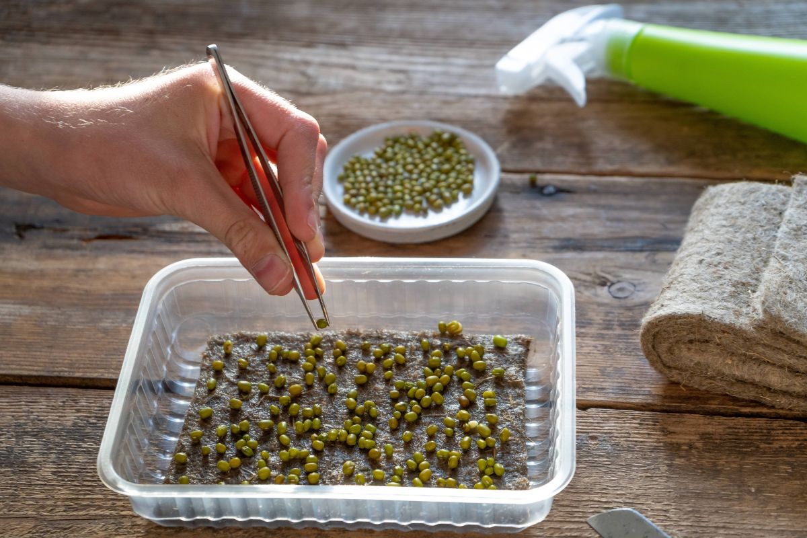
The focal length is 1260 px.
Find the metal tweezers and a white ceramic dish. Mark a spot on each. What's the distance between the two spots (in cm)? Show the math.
Metal tweezers: at (273, 187), depth: about 48.5 cm
White ceramic dish: at (408, 220), depth: about 60.4 cm
Offset across the image: about 5.3 cm
Depth offset = 60.4 - 48.5 = 11.9 cm
Distance = sqrt(offset across the image^2 + depth offset^2) = sqrt(5.3^2 + 11.9^2) = 13.0 cm
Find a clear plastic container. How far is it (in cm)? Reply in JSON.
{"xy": [359, 306], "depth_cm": 55.2}
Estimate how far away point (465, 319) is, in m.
0.547
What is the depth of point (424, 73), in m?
0.719
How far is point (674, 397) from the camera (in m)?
0.513
